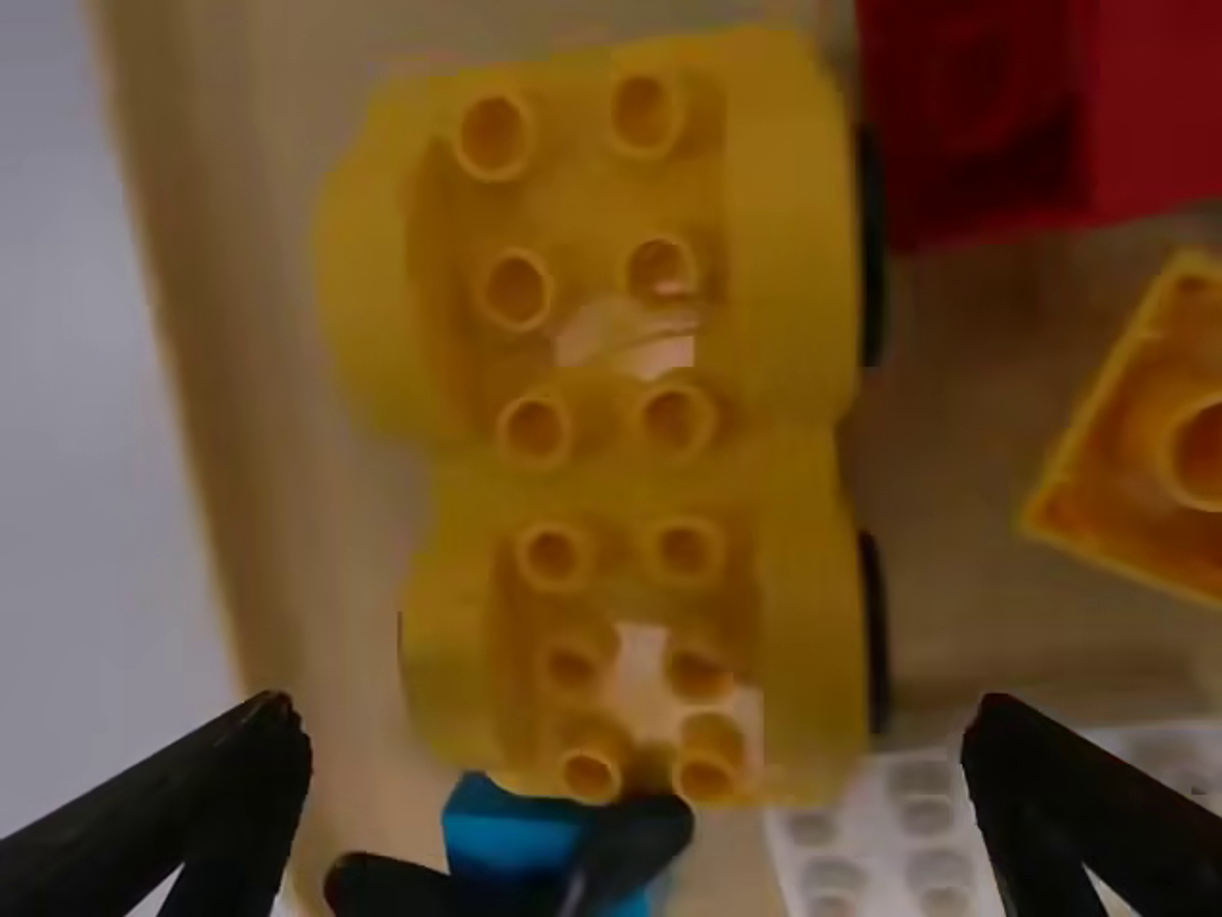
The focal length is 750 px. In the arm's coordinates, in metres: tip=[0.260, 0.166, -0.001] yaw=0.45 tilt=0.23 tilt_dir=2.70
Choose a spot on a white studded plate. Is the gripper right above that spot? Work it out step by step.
White studded plate: pixel (858, 822)
Where the gripper would land: (635, 717)
Error right in the picture: about 0.034 m
Error up in the picture: about -0.026 m
Picture right, in the arm's axes = (cos(yaw), sin(yaw)) = (cos(0.45), sin(0.45)) = (0.900, 0.435)
Picture up, in the arm's axes = (-sin(yaw), cos(yaw)) = (-0.435, 0.900)
Move = error right * picture right + error up * picture up = 0.034 * (0.900, 0.435) + (-0.026) * (-0.435, 0.900) = (0.042, -0.009) m
New position = tip + move = (0.260, 0.166) + (0.042, -0.009) = (0.302, 0.157) m
Distance to move = sqrt(0.042^2 + (-0.009)^2) = 0.043 m
Lined up (within 0.02 m)? 0.043 >= 0.02, so no
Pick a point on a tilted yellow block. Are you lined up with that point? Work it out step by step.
Tilted yellow block: pixel (1146, 440)
Where the gripper would land: (635, 717)
Error right in the picture: about 0.056 m
Error up in the picture: about 0.040 m
Picture right, in the arm's axes = (cos(yaw), sin(yaw)) = (cos(0.45), sin(0.45)) = (0.900, 0.435)
Picture up, in the arm's axes = (-sin(yaw), cos(yaw)) = (-0.435, 0.900)
Move = error right * picture right + error up * picture up = 0.056 * (0.900, 0.435) + 0.040 * (-0.435, 0.900) = (0.033, 0.060) m
New position = tip + move = (0.260, 0.166) + (0.033, 0.060) = (0.293, 0.226) m
Distance to move = sqrt(0.033^2 + 0.060^2) = 0.068 m
Lined up (within 0.02 m)? 0.068 >= 0.02, so no
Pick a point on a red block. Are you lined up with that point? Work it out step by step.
Red block: pixel (993, 113)
Where the gripper would land: (635, 717)
Error right in the picture: about 0.036 m
Error up in the picture: about 0.073 m
Picture right, in the arm's axes = (cos(yaw), sin(yaw)) = (cos(0.45), sin(0.45)) = (0.900, 0.435)
Picture up, in the arm's axes = (-sin(yaw), cos(yaw)) = (-0.435, 0.900)
Move = error right * picture right + error up * picture up = 0.036 * (0.900, 0.435) + 0.073 * (-0.435, 0.900) = (0.001, 0.081) m
New position = tip + move = (0.260, 0.166) + (0.001, 0.081) = (0.261, 0.247) m
Distance to move = sqrt(0.001^2 + 0.081^2) = 0.081 m
Lined up (within 0.02 m)? 0.081 >= 0.02, so no
